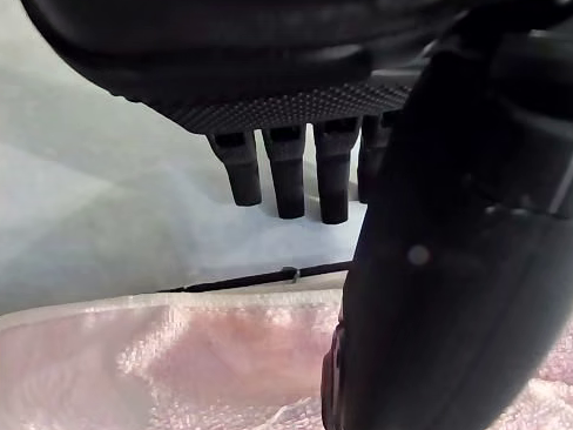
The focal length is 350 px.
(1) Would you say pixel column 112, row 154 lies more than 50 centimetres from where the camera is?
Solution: no
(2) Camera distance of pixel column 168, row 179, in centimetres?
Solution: Roughly 20.2 centimetres from the viewpoint.
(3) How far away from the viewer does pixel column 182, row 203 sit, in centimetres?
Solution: Roughly 20.1 centimetres from the viewpoint.
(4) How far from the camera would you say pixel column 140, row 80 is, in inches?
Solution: Looks like 2.3 inches.
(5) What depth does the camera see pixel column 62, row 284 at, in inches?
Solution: Roughly 7.8 inches from the viewpoint.
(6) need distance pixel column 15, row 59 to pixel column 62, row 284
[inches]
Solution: Somewhere around 5.0 inches.
